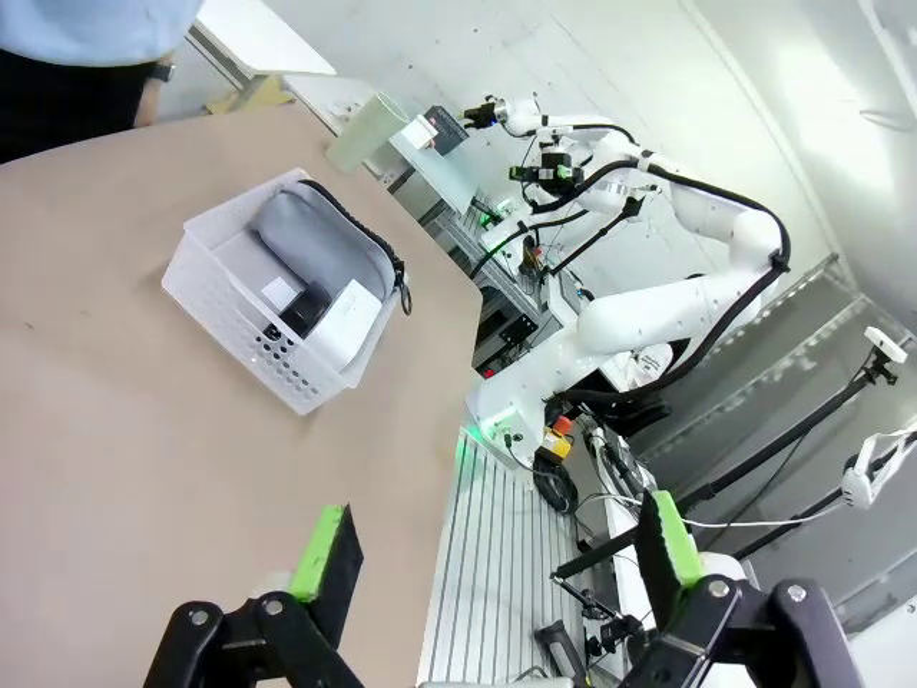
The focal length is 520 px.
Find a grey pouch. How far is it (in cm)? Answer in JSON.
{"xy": [304, 225], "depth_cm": 60.0}
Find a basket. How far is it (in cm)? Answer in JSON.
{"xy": [221, 268], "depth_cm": 41.3}
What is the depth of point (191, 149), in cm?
59.8
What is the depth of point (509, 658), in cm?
69.8
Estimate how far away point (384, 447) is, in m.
0.568
